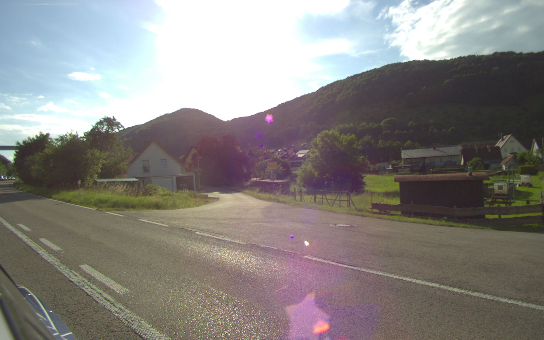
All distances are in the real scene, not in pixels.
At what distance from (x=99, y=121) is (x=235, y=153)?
2365cm

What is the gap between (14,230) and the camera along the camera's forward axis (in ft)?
25.0

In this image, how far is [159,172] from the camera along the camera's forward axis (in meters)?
46.7

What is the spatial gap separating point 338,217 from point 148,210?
8548 millimetres

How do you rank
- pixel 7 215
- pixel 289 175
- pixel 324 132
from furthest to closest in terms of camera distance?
pixel 289 175 → pixel 324 132 → pixel 7 215

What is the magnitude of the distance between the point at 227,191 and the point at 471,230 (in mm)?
33067

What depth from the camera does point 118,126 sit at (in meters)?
31.3

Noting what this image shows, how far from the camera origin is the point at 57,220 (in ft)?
30.1

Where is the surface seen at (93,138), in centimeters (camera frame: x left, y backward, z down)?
(1789, -2902, -309)

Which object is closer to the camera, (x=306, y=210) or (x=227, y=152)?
(x=306, y=210)

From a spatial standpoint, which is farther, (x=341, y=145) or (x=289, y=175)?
(x=289, y=175)

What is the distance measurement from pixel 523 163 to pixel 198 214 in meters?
87.4

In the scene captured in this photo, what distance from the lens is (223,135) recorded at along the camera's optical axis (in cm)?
5295

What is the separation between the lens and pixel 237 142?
53.7m

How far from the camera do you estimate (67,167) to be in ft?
79.2

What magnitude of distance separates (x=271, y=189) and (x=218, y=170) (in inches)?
787

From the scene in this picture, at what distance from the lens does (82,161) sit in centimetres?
2387

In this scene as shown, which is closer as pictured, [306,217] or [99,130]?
[306,217]

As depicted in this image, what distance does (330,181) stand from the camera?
39102 millimetres

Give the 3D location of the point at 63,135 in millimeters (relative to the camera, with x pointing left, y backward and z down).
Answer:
(22080, -30547, -3477)

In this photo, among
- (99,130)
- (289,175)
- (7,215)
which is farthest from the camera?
(289,175)

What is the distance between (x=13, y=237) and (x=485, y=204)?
53.3ft

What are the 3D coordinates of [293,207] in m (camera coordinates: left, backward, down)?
(-1.40, -15.08, 2.01)
